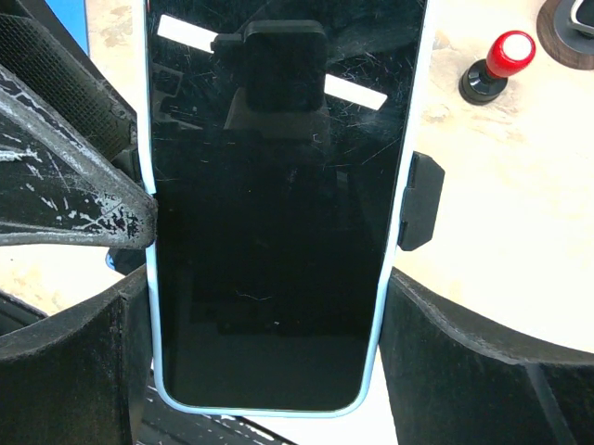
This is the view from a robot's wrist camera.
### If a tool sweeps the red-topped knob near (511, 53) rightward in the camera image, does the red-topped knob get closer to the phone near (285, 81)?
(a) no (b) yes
(a) no

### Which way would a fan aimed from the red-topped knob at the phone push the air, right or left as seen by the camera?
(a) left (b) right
(a) left

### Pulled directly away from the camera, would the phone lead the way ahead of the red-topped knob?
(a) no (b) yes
(a) no

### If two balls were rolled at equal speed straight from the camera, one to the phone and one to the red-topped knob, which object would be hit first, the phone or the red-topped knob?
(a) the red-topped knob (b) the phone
(b) the phone

